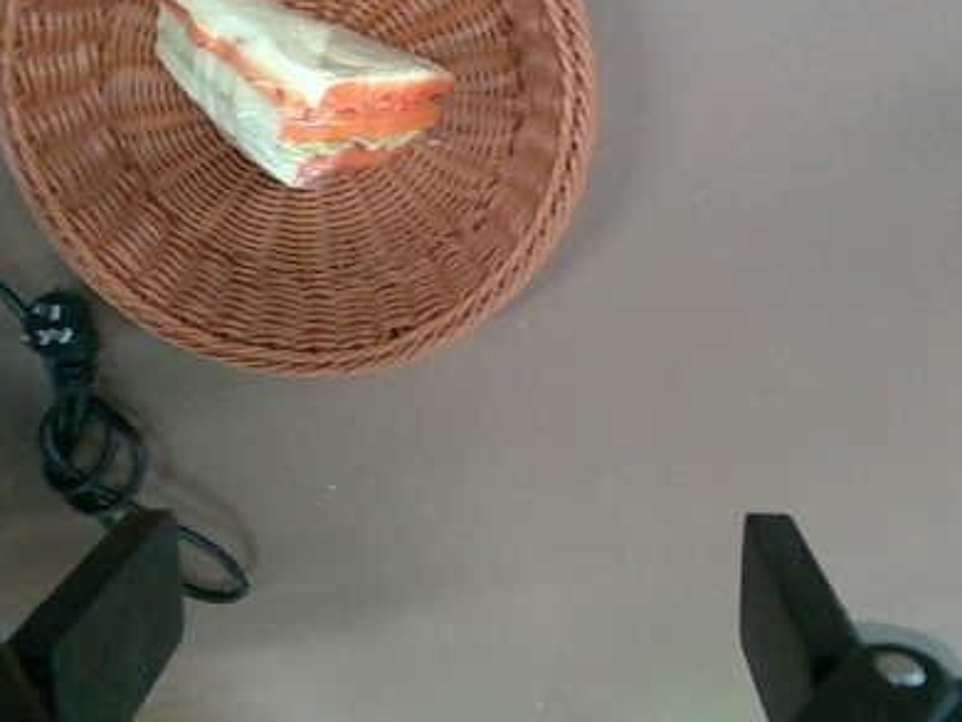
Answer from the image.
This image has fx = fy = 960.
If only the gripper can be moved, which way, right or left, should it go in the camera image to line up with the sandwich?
Left
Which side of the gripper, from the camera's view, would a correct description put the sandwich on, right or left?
Left
